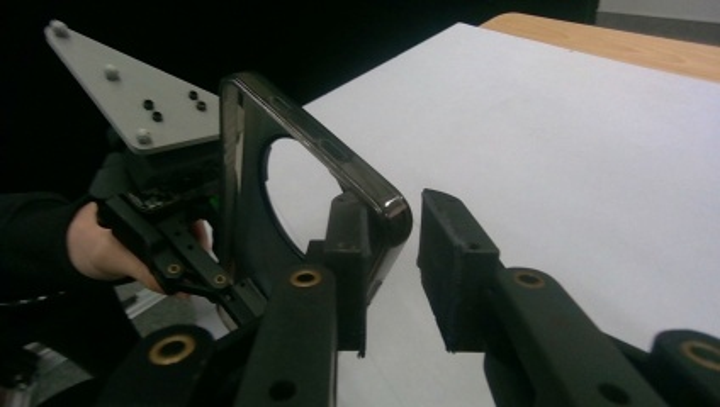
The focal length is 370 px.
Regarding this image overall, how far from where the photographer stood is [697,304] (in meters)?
0.214

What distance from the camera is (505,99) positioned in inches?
15.95

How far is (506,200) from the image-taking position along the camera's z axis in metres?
0.307

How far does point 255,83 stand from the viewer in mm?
135

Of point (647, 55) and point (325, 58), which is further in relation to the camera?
point (325, 58)

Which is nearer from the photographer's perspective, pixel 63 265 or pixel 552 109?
pixel 63 265

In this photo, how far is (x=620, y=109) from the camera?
345mm

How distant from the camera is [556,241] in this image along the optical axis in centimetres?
26.8

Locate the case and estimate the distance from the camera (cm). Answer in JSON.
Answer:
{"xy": [281, 170], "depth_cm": 43.0}

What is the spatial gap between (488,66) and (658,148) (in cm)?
22.0

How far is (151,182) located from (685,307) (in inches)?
12.06

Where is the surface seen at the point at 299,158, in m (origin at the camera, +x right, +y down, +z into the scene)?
(-0.070, -0.052, 0.436)

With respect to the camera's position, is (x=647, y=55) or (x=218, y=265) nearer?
(x=218, y=265)

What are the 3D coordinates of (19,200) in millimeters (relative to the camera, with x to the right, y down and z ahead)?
(-224, -1, 242)

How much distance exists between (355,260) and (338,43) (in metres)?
1.048

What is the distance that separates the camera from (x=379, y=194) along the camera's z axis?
3.81 inches

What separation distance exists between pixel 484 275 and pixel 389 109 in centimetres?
40.4

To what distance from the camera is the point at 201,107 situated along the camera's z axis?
187 millimetres
